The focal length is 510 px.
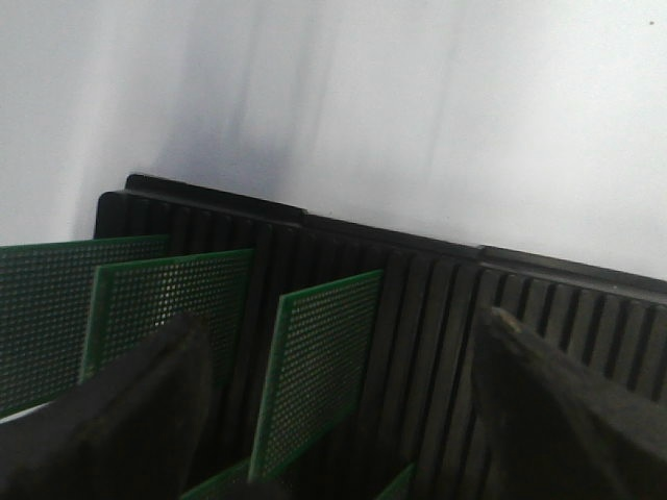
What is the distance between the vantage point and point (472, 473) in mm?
215

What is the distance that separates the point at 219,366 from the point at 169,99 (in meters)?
0.138

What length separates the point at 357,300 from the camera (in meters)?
0.199

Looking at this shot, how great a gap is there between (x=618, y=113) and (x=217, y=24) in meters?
0.198

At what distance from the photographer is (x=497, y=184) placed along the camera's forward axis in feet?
0.796

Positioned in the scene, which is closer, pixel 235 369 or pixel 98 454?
pixel 98 454

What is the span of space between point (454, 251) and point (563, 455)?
5.93 inches

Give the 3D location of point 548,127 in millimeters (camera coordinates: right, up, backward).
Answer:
(100, 46, -240)

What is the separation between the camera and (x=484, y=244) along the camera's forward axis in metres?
0.243

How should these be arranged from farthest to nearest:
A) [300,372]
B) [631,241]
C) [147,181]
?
[147,181]
[631,241]
[300,372]

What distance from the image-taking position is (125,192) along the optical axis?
0.235 metres

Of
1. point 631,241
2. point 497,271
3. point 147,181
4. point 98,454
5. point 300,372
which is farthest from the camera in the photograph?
point 147,181

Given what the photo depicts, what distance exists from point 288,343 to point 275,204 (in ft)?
0.352

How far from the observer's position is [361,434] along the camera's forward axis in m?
0.221

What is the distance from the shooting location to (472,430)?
0.214m

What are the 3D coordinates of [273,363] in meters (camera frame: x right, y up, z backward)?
(-0.018, -0.040, -0.151)

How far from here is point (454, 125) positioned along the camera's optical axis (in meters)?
0.246

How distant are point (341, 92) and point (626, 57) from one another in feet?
0.434

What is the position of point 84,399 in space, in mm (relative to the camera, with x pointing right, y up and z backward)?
(-37, -25, -75)

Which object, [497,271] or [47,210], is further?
[47,210]

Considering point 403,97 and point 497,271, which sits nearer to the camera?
point 497,271

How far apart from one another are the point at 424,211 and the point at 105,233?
0.147 m

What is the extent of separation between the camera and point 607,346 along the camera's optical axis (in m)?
0.204
